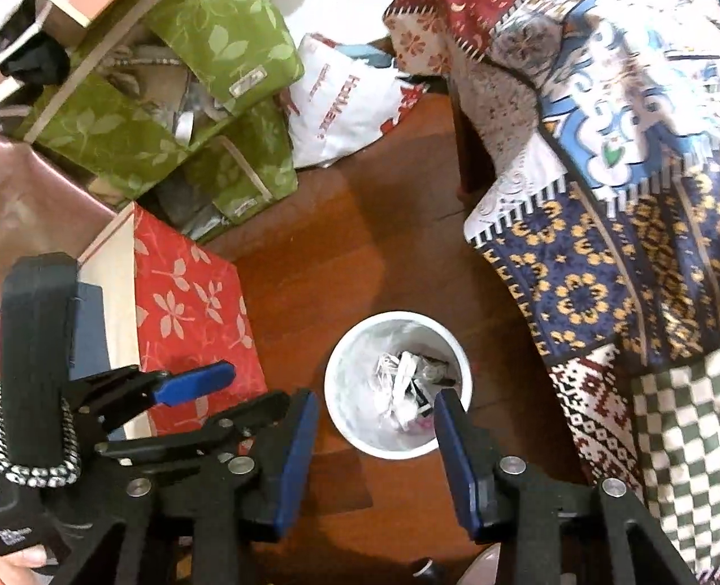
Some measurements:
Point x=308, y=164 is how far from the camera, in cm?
approximately 79.7 centimetres
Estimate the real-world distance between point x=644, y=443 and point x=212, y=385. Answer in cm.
approximately 30.5 centimetres
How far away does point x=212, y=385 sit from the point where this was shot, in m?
approximately 0.202 metres
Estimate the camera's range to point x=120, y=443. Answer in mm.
approximately 111 millimetres
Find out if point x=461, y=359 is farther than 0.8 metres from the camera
no
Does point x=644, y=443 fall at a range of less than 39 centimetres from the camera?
yes
